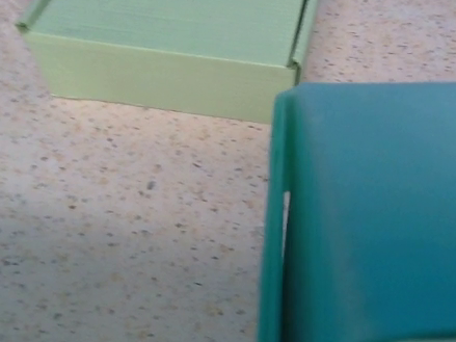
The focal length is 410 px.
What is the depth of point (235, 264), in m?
0.196
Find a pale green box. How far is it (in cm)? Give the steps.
Position in the image: (202, 44)
Endpoints: (31, 48), (306, 48)
Apparent span = 306 - 31 = 275 px
Actual span ≈ 14.9 cm
Depth = focal length × actual span / apparent span = 410 × 14.9 / 275 = 22.2 cm
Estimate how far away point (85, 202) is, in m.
0.210
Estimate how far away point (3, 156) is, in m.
0.223
